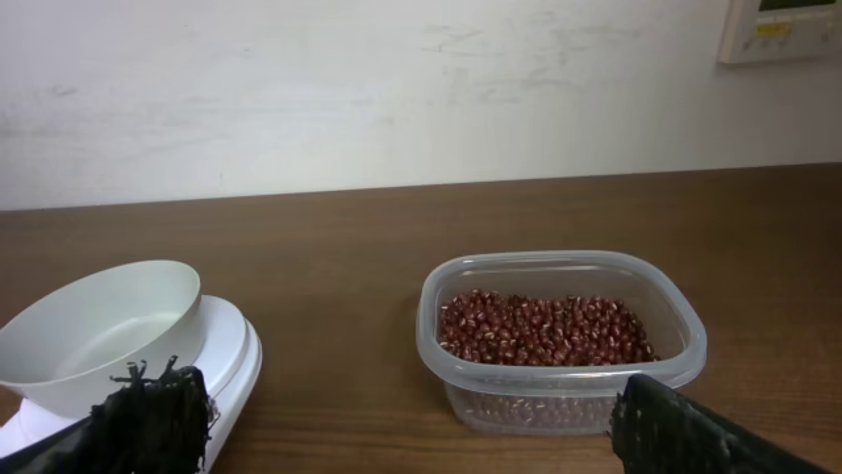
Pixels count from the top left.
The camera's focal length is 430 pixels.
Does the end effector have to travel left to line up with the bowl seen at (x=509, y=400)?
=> No
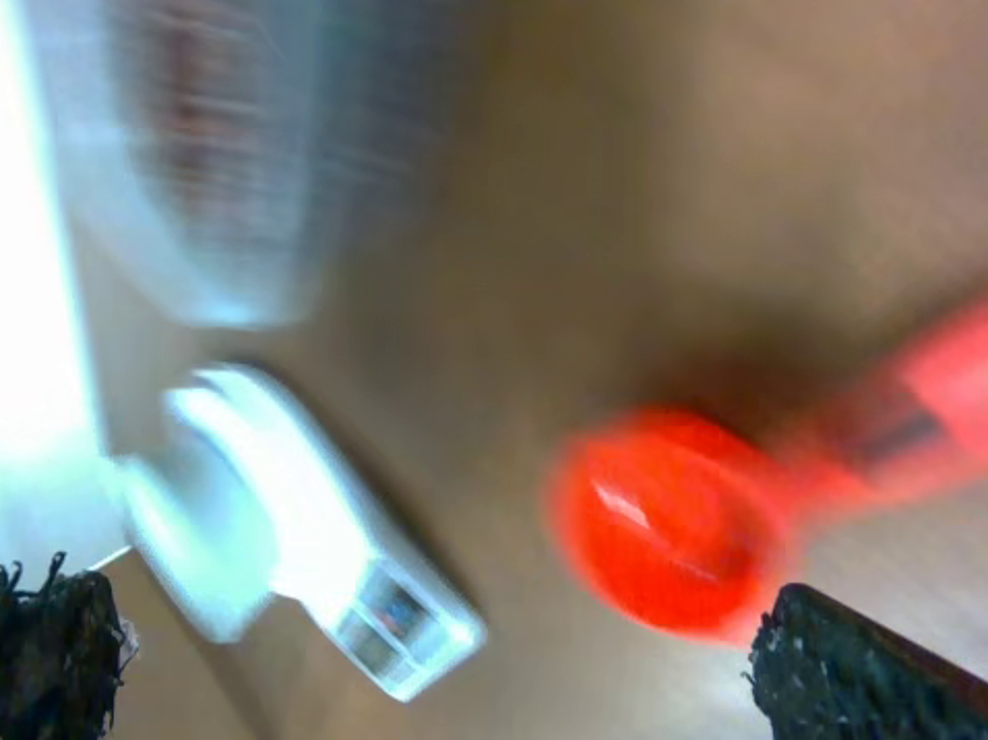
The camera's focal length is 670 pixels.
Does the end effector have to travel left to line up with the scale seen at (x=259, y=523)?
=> Yes
